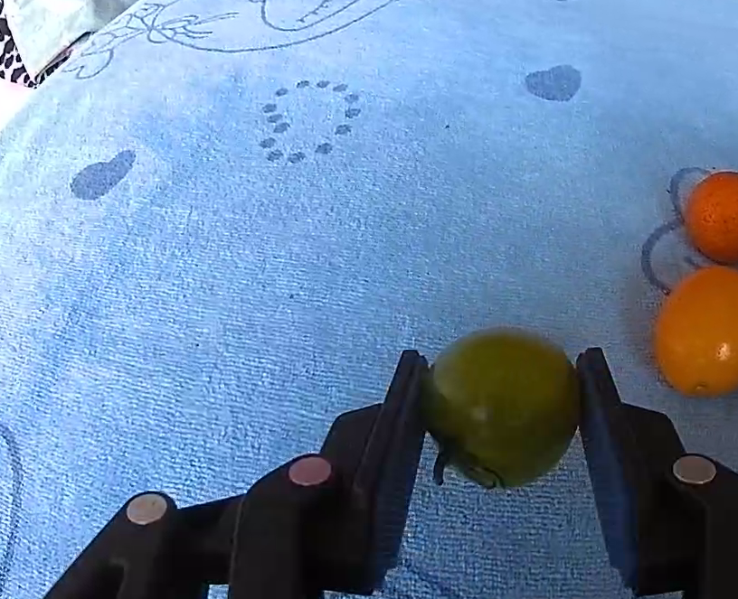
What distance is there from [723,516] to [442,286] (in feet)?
0.443

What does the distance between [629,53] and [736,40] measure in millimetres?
109

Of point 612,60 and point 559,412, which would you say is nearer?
point 559,412

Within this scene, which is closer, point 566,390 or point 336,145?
point 566,390

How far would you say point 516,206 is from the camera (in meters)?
0.212

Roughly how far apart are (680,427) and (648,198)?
10.6cm

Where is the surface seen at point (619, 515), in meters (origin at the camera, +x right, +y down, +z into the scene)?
(0.035, 0.033, 0.073)

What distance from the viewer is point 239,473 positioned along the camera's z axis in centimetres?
15.4

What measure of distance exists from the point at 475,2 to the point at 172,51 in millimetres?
205

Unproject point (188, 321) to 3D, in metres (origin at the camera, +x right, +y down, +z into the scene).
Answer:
(-0.063, 0.009, 0.188)

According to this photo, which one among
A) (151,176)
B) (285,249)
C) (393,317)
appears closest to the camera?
(393,317)

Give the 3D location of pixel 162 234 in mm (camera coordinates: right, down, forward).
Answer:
(-85, -23, 215)

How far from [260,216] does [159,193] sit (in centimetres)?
5.3

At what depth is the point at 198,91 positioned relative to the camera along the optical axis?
27.9cm

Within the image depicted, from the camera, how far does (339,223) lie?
0.694 feet

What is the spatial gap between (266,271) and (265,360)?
3.7 cm

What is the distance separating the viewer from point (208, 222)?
0.217m

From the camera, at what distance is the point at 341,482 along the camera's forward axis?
85mm

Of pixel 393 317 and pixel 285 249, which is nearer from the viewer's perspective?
pixel 393 317

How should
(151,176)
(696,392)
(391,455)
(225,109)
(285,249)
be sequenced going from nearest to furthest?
(391,455) < (696,392) < (285,249) < (151,176) < (225,109)

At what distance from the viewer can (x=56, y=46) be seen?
0.712 meters

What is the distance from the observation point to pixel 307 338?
0.181 m

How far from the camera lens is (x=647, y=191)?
0.694 ft
